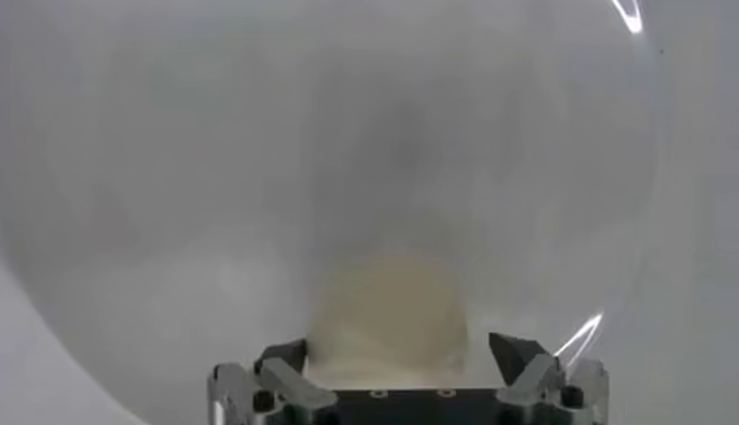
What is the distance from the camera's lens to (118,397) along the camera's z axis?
0.720ft

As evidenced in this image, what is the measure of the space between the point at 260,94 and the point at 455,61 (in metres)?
0.099

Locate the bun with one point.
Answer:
[391,311]

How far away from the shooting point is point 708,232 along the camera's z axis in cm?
30.4

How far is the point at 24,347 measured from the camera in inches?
8.28

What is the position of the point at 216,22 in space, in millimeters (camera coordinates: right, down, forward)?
(-68, -84, 215)

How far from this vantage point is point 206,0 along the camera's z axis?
8.38 inches

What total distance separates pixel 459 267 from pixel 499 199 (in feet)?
0.142

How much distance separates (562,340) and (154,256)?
9.05 inches

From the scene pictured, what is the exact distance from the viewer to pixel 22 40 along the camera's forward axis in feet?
0.654

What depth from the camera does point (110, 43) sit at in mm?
205

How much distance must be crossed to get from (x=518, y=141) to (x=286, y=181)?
0.125 m

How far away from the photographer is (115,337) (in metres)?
0.217

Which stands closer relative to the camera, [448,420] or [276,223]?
[448,420]

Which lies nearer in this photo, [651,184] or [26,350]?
[26,350]

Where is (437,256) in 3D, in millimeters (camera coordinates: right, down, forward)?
(37, 24, 253)

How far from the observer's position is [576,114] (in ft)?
0.854
